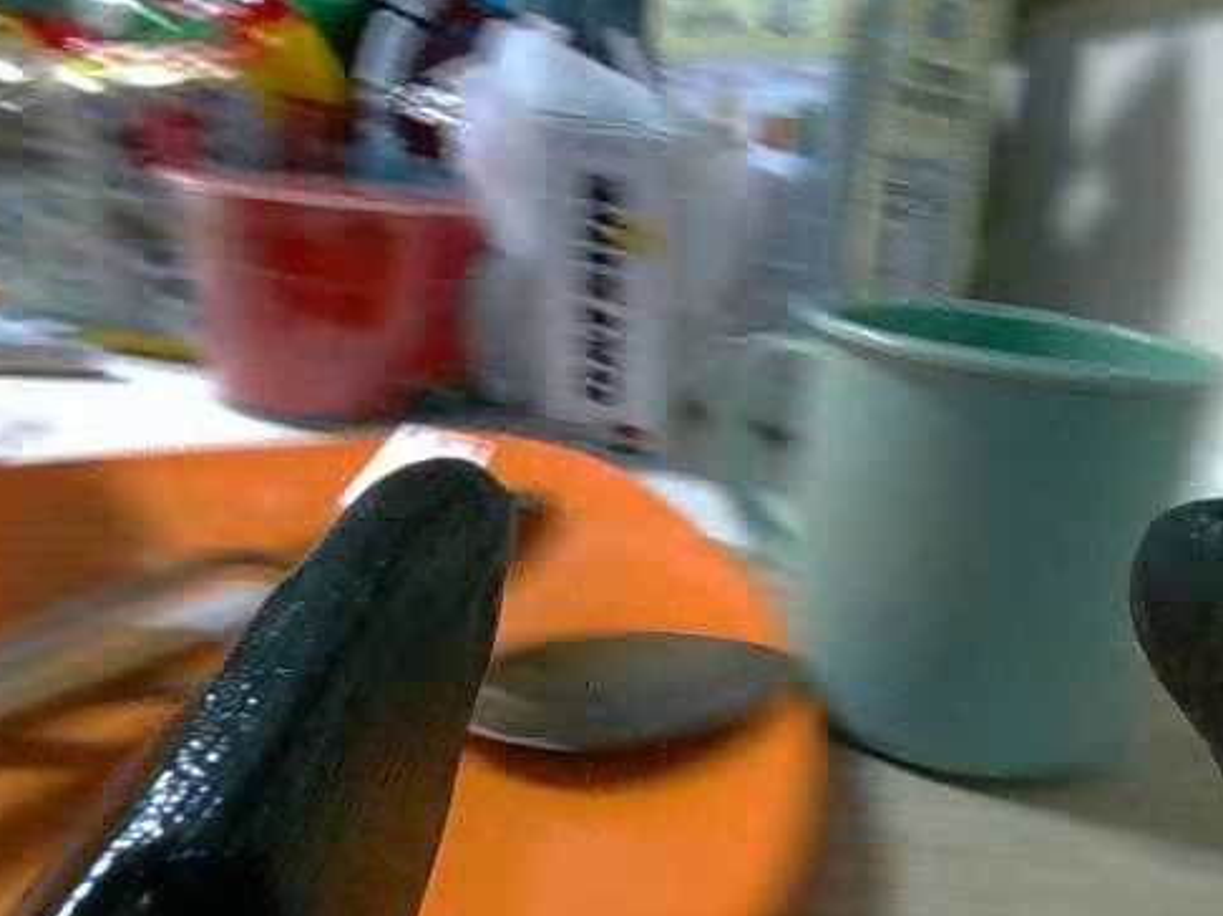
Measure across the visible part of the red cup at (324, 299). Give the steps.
Real size ≈ 9.6 cm
Edges: (199, 293), (460, 306)
Size in the image = √((460 - 199)² + (306 - 293)²) = 261 px
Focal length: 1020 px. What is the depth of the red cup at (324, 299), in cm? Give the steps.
Depth = focal length · real size / size in the image = 1020 · 9.6 / 261 = 37.5 cm
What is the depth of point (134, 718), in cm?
16.9
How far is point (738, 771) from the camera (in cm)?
16.6
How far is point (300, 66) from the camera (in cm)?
46.1
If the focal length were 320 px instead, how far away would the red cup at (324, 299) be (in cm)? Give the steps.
Depth = focal length · real size / size in the image = 320 · 9.6 / 261 = 11.8 cm
